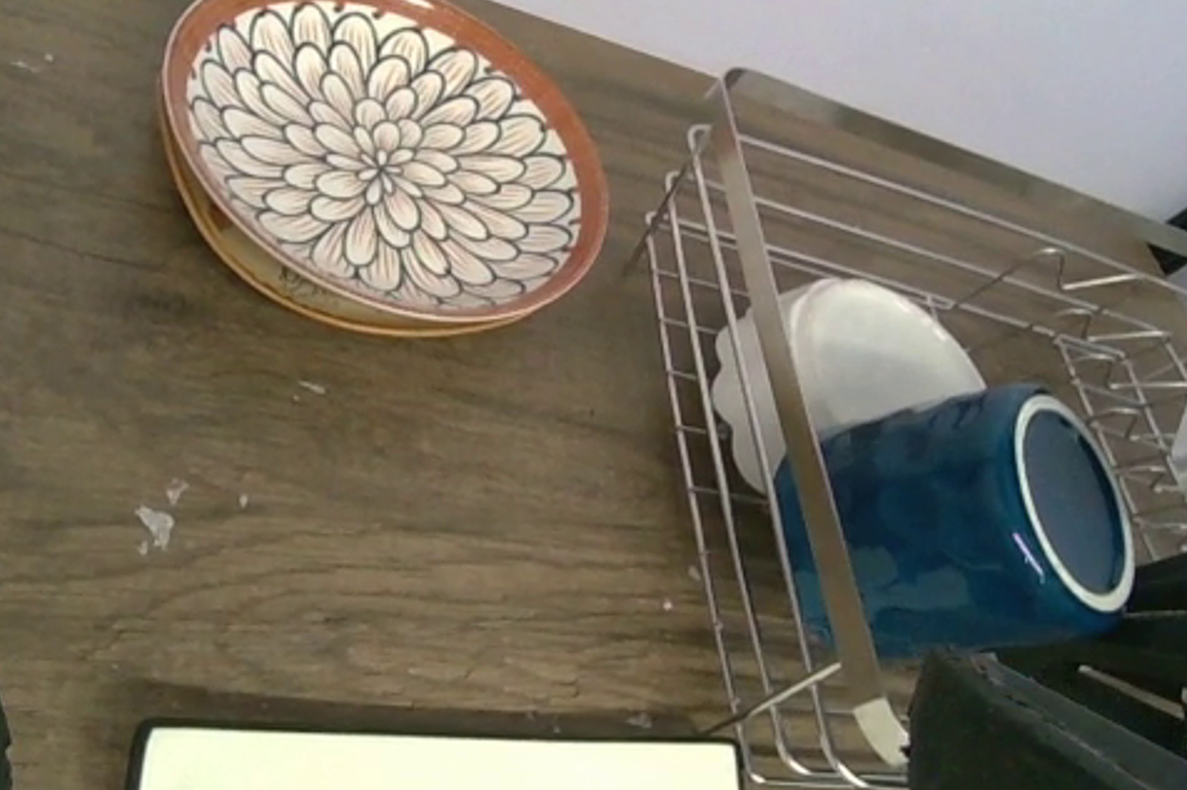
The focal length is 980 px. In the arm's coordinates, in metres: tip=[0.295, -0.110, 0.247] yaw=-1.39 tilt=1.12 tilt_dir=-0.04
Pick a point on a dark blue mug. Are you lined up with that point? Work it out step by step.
Dark blue mug: at (981, 509)
Spot straight below the gripper: below the picture
Offset right in the picture ≈ 0.221 m
Offset up in the picture ≈ 0.114 m
Picture right, in the arm's axes = (cos(yaw), sin(yaw)) = (cos(-1.39), sin(-1.39)) = (0.180, -0.984)
Picture up, in the arm's axes = (-sin(yaw), cos(yaw)) = (0.984, 0.180)
Move = offset right * picture right + offset up * picture up = 0.221 * (0.180, -0.984) + 0.114 * (0.984, 0.180) = (0.152, -0.197) m
Goal = tip + move = (0.295, -0.110) + (0.152, -0.197) = (0.447, -0.307) m
Distance to move = sqrt(0.152^2 + (-0.197)^2) = 0.249 m
Lined up (within 0.02 m)? 0.249 >= 0.02, so no
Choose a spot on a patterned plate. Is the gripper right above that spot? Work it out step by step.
Patterned plate: at (360, 123)
Spot straight below the gripper: below the picture
Offset right in the picture ≈ 0.042 m
Offset up in the picture ≈ 0.337 m
Picture right, in the arm's axes = (cos(yaw), sin(yaw)) = (cos(-1.39), sin(-1.39)) = (0.180, -0.984)
Picture up, in the arm's axes = (-sin(yaw), cos(yaw)) = (0.984, 0.180)
Move = offset right * picture right + offset up * picture up = 0.042 * (0.180, -0.984) + 0.337 * (0.984, 0.180) = (0.339, 0.019) m
Goal = tip + move = (0.295, -0.110) + (0.339, 0.019) = (0.634, -0.091) m
Distance to move = sqrt(0.339^2 + 0.019^2) = 0.340 m
Lined up (within 0.02 m)? 0.340 >= 0.02, so no
